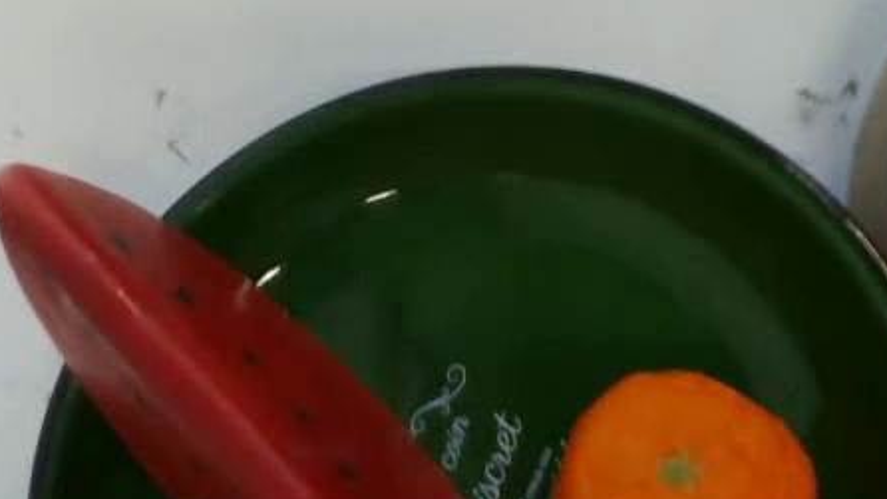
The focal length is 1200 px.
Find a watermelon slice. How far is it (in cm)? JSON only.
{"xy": [287, 464], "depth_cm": 24.2}
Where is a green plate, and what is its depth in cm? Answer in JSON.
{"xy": [504, 241], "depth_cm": 32.9}
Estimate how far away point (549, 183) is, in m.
0.328
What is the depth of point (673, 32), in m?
0.346
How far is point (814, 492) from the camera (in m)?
0.262
